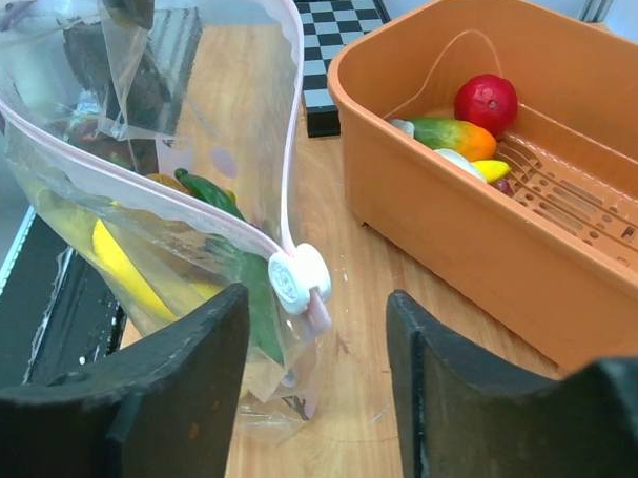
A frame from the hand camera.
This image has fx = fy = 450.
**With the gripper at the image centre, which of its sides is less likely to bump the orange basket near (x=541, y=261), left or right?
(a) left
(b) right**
a

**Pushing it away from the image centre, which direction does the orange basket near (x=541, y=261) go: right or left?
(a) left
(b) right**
b

